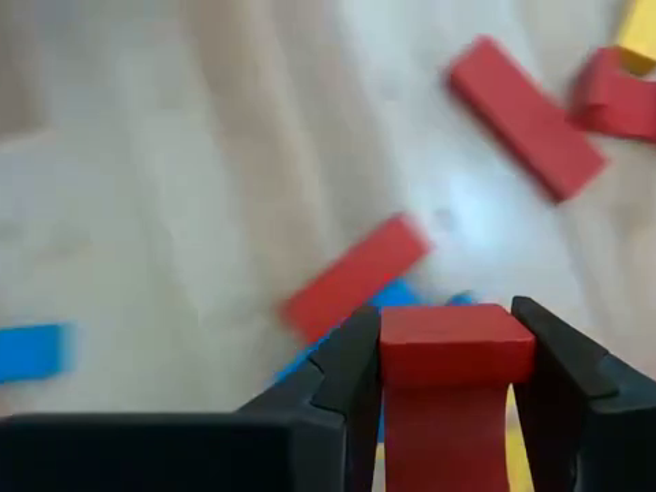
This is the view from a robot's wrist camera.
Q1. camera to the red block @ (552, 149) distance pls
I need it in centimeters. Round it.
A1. Around 22 cm.

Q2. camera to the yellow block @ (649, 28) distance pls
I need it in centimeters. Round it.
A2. Around 22 cm.

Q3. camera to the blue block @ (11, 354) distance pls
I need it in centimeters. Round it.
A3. Around 21 cm.

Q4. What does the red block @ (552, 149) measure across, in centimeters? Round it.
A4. Something like 3 cm.

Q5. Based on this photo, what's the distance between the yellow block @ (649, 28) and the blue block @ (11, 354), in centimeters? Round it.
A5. Around 35 cm.

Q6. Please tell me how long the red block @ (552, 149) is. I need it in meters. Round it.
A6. I'd say 0.09 m.

